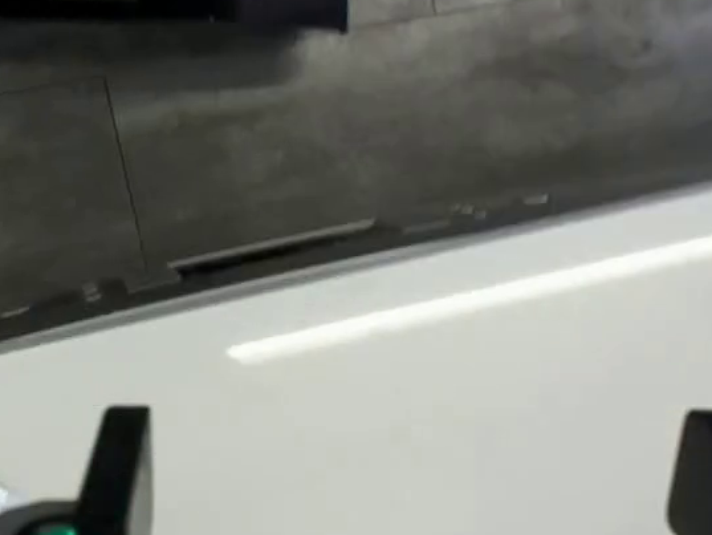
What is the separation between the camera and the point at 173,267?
1341 mm

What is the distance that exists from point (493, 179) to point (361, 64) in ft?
0.861

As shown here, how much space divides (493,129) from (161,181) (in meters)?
0.499

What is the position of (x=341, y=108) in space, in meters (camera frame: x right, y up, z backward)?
(-0.024, 0.224, -1.415)

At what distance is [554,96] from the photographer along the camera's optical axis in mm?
1524

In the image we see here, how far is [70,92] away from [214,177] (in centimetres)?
22.3

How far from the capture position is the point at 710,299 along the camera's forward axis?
51.0cm

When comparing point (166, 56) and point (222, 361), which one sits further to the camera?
point (166, 56)

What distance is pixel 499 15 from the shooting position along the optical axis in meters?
1.491

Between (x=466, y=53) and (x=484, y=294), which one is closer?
(x=484, y=294)

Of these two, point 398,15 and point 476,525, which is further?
point 398,15

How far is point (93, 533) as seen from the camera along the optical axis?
113mm

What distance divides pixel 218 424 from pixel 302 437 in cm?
4.1

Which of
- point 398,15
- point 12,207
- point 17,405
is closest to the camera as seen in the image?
point 17,405

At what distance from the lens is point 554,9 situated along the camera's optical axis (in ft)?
4.987

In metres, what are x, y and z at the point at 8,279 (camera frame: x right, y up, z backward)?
(-0.468, -0.014, -1.270)

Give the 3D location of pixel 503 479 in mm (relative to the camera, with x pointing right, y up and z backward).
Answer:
(71, -104, -479)

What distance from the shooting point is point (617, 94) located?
5.106 ft

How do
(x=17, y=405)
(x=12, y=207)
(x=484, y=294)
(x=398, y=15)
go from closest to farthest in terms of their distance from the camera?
(x=17, y=405), (x=484, y=294), (x=12, y=207), (x=398, y=15)

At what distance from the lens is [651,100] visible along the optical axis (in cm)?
157.5

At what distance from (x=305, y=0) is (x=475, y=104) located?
0.316 meters

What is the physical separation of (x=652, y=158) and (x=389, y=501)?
1.229 meters

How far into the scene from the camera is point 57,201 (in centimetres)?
128.7
